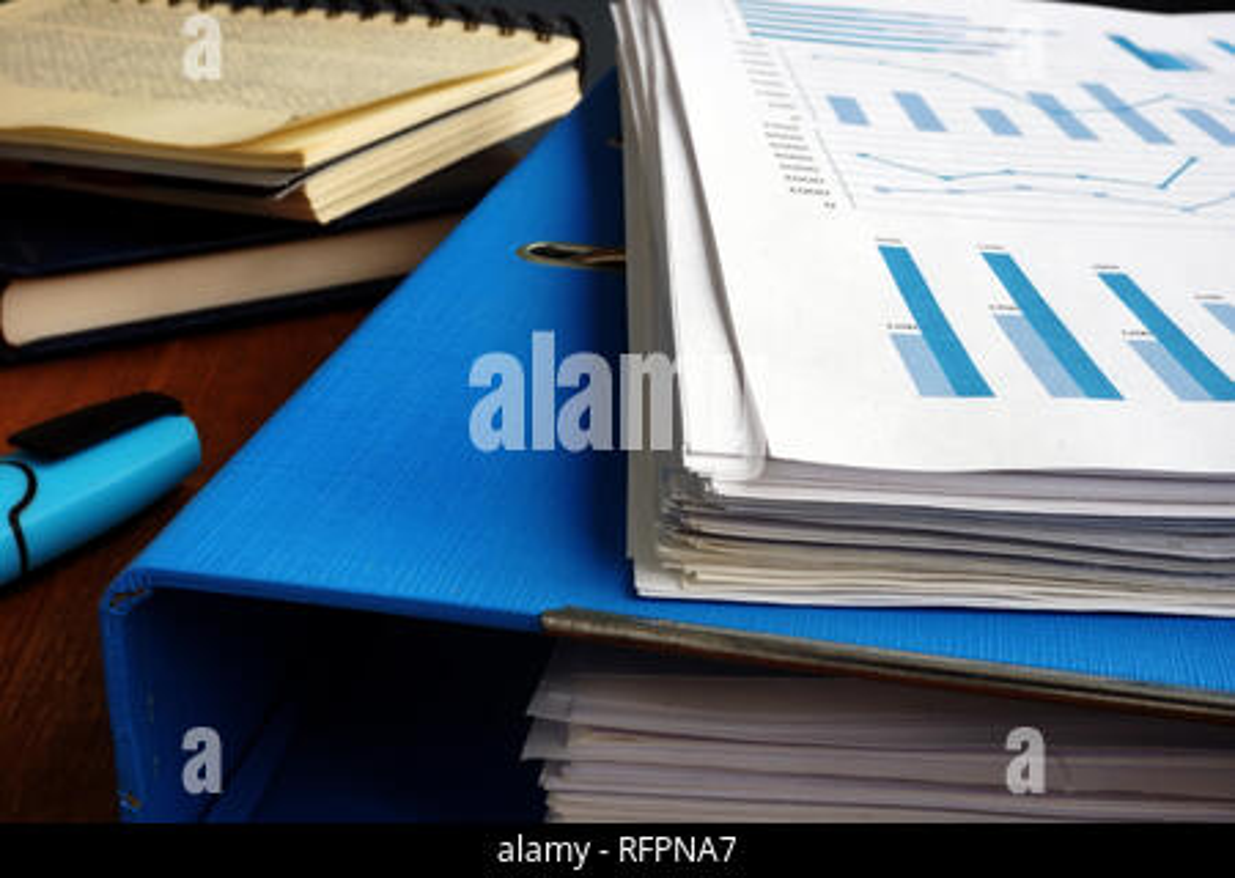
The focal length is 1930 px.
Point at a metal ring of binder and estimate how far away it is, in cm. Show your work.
Location: (574, 256)
Edge pixels: (517, 251), (624, 262)
Size in the image = sqrt((624 - 517)^2 + (262 - 251)^2) = 108 px
Physical size ≈ 2.8 cm
Distance = focal length * physical size / size in the image = 1930 * 2.8 / 108 = 50.0 cm
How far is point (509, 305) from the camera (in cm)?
46.5
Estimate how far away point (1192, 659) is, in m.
0.35
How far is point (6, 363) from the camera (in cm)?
52.8
